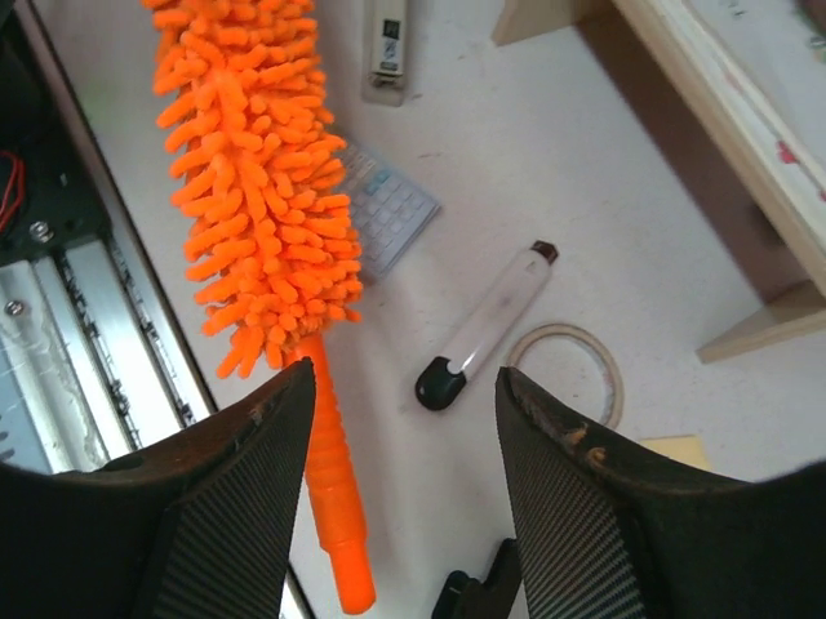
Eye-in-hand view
Tell me the gap between the fingertips and the smooth orange handle.
A) 20.5 centimeters
B) 12.1 centimeters
Answer: B
